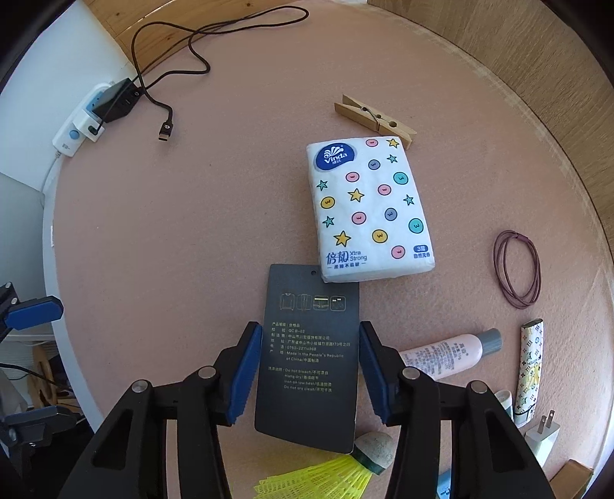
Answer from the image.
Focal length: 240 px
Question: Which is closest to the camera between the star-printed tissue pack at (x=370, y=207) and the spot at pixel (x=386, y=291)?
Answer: The star-printed tissue pack at (x=370, y=207).

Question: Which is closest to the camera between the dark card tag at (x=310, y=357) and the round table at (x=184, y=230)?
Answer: The dark card tag.

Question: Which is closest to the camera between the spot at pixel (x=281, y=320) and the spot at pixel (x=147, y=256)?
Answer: The spot at pixel (x=281, y=320).

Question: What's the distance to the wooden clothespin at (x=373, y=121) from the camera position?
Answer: Approximately 13.0 centimetres.

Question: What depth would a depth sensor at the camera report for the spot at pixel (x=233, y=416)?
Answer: Approximately 6.4 centimetres.

